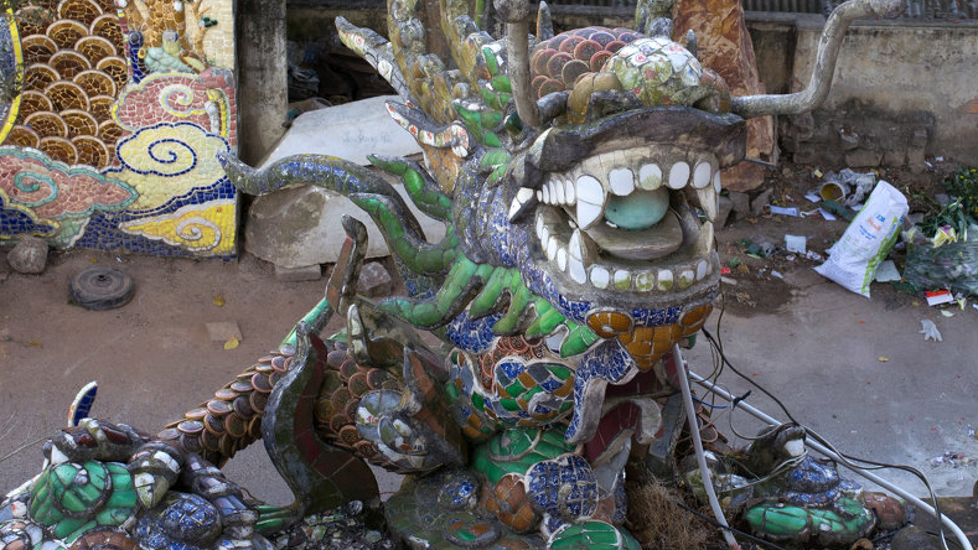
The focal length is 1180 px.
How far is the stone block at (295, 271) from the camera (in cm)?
884.4
